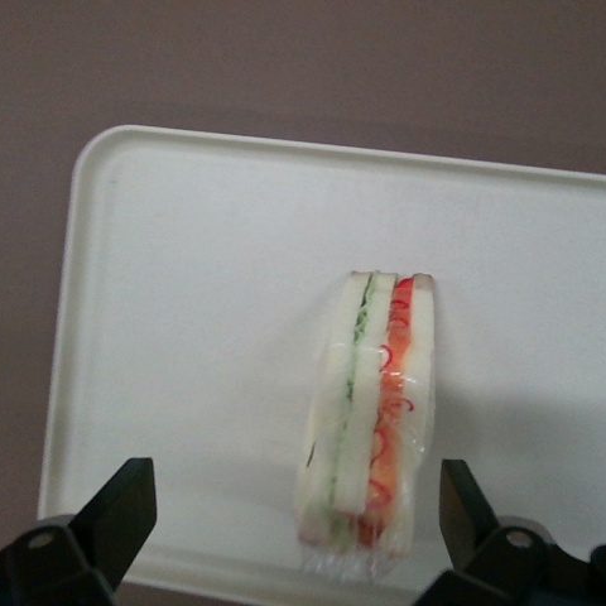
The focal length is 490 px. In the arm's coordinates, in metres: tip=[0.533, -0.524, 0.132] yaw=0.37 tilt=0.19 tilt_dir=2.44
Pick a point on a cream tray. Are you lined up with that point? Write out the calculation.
Cream tray: pixel (184, 317)
Where the gripper would land: (319, 431)
Offset right in the picture ≈ -0.089 m
Offset up in the picture ≈ 0.048 m
Picture right, in the arm's axes = (cos(yaw), sin(yaw)) = (cos(0.37), sin(0.37)) = (0.932, 0.362)
Picture up, in the arm's axes = (-sin(yaw), cos(yaw)) = (-0.362, 0.932)
Move = offset right × picture right + offset up × picture up = -0.089 × (0.932, 0.362) + 0.048 × (-0.362, 0.932) = (-0.100, 0.013) m
Target = tip + move = (0.533, -0.524) + (-0.100, 0.013) = (0.433, -0.511) m
Distance to move = √((-0.100)² + 0.013²) = 0.101 m
Lined up (within 0.02 m)? 0.101 ≥ 0.02, so no
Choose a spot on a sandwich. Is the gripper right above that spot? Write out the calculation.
Sandwich: pixel (373, 418)
Where the gripper would land: (319, 431)
Offset right in the picture ≈ 0.024 m
Offset up in the picture ≈ 0.006 m
Picture right, in the arm's axes = (cos(yaw), sin(yaw)) = (cos(0.37), sin(0.37)) = (0.932, 0.362)
Picture up, in the arm's axes = (-sin(yaw), cos(yaw)) = (-0.362, 0.932)
Move = offset right × picture right + offset up × picture up = 0.024 × (0.932, 0.362) + 0.006 × (-0.362, 0.932) = (0.020, 0.014) m
Target = tip + move = (0.533, -0.524) + (0.020, 0.014) = (0.553, -0.510) m
Distance to move = √(0.020² + 0.014²) = 0.024 m
Lined up (within 0.02 m)? 0.024 ≥ 0.02, so no
